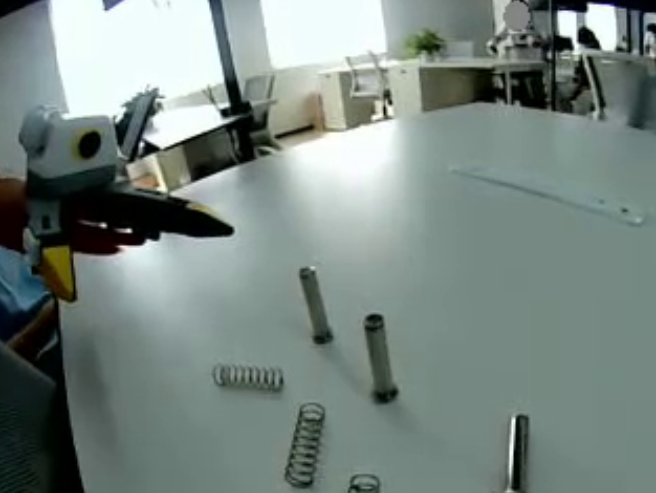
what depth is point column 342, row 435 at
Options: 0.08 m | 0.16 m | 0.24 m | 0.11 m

0.24 m

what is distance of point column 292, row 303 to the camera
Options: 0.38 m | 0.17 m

0.38 m

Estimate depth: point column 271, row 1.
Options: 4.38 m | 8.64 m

4.38 m

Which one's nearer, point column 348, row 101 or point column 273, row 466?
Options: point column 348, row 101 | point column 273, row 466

point column 273, row 466

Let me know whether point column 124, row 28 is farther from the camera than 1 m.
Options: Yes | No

Yes

